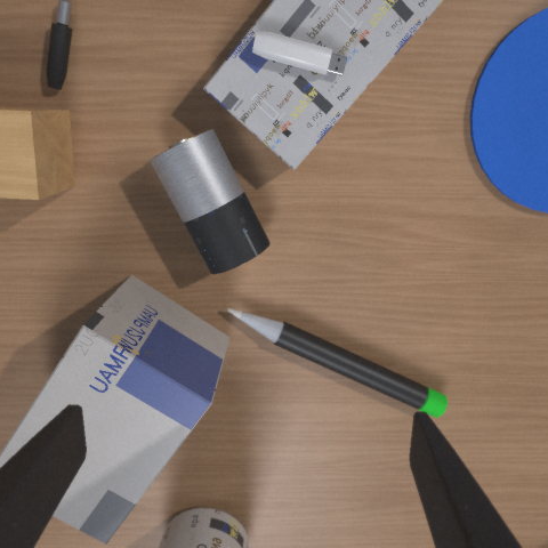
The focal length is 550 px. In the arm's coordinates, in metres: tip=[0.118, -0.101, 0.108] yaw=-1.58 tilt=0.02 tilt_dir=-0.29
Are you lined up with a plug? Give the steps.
Plug: at (298, 54)
Spot straight below the gripper: (270, 266)
Error right in the image ~ 0.011 m
Error up in the image ~ 0.102 m
Image right, in the arm's axes = (cos(yaw), sin(yaw)) = (cos(-1.58), sin(-1.58)) = (-0.009, -1.000)
Image up, in the arm's axes = (-sin(yaw), cos(yaw)) = (1.000, -0.009)
Move = error right * image right + error up * image up = 0.011 * (-0.009, -1.000) + 0.102 * (1.000, -0.009) = (0.102, -0.012) m
Target = tip + move = (0.118, -0.101) + (0.102, -0.012) = (0.220, -0.113) m
Length of the move = sqrt(0.102**2 + (-0.012)**2) = 0.103 m
Lined up (within 0.02 m)? 0.103 >= 0.02, so no
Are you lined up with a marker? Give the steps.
Marker: at (347, 363)
Spot straight below the gripper: (270, 266)
Error right in the image ~ 0.042 m
Error up in the image ~ -0.050 m
Image right, in the arm's axes = (cos(yaw), sin(yaw)) = (cos(-1.58), sin(-1.58)) = (-0.009, -1.000)
Image up, in the arm's axes = (-sin(yaw), cos(yaw)) = (1.000, -0.009)
Move = error right * image right + error up * image up = 0.042 * (-0.009, -1.000) + (-0.050) * (1.000, -0.009) = (-0.050, -0.042) m
Target = tip + move = (0.118, -0.101) + (-0.050, -0.042) = (0.068, -0.143) m
Length of the move = sqrt((-0.050)**2 + (-0.042)**2) = 0.065 m
Lined up (within 0.02 m)? 0.065 >= 0.02, so no
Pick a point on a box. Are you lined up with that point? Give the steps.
Box: at (127, 400)
Spot straight below the gripper: (270, 266)
Error right in the image ~ -0.058 m
Error up in the image ~ -0.041 m
Image right, in the arm's axes = (cos(yaw), sin(yaw)) = (cos(-1.58), sin(-1.58)) = (-0.009, -1.000)
Image up, in the arm's axes = (-sin(yaw), cos(yaw)) = (1.000, -0.009)
Move = error right * image right + error up * image up = -0.058 * (-0.009, -1.000) + (-0.041) * (1.000, -0.009) = (-0.040, 0.058) m
Target = tip + move = (0.118, -0.101) + (-0.040, 0.058) = (0.078, -0.043) m
Length of the move = sqrt((-0.040)**2 + 0.058**2) = 0.070 m
Lined up (within 0.02 m)? 0.070 >= 0.02, so no
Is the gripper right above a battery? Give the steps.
Battery: at (211, 201)
Spot straight below the gripper: (270, 266)
Error right in the image ~ -0.026 m
Error up in the image ~ 0.039 m
Image right, in the arm's axes = (cos(yaw), sin(yaw)) = (cos(-1.58), sin(-1.58)) = (-0.009, -1.000)
Image up, in the arm's axes = (-sin(yaw), cos(yaw)) = (1.000, -0.009)
Move = error right * image right + error up * image up = -0.026 * (-0.009, -1.000) + 0.039 * (1.000, -0.009) = (0.039, 0.026) m
Target = tip + move = (0.118, -0.101) + (0.039, 0.026) = (0.157, -0.075) m
Length of the move = sqrt(0.039**2 + 0.026**2) = 0.047 m
Lined up (within 0.02 m)? 0.047 >= 0.02, so no
